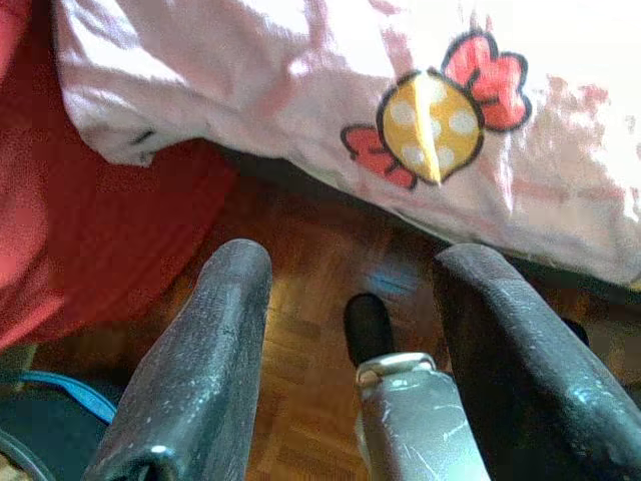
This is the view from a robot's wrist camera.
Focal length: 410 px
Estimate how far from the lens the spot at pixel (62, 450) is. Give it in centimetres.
approximately 42.3 cm

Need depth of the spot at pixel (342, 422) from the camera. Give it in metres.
approximately 0.655 m

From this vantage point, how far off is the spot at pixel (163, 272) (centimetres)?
approximately 59.8 cm

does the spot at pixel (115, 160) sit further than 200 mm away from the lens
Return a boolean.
true

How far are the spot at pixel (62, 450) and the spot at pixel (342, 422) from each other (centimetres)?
approximately 39.0 cm

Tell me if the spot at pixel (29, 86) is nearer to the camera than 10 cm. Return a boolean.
false

